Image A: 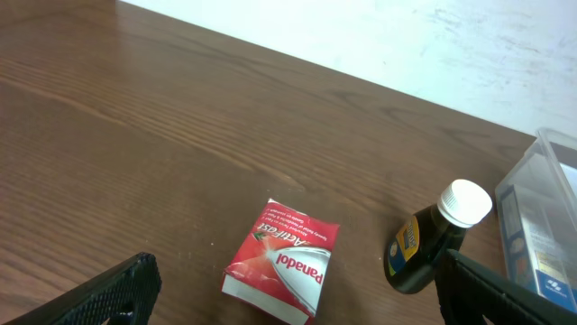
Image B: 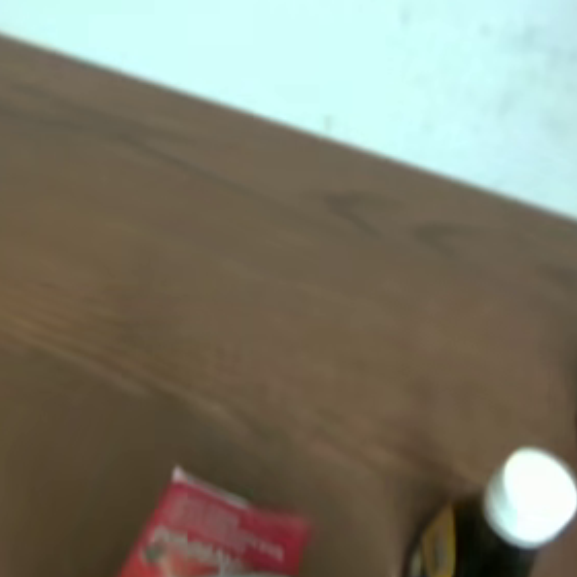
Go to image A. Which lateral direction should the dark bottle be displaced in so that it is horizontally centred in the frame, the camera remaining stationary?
left
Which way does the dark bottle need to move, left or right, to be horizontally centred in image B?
left
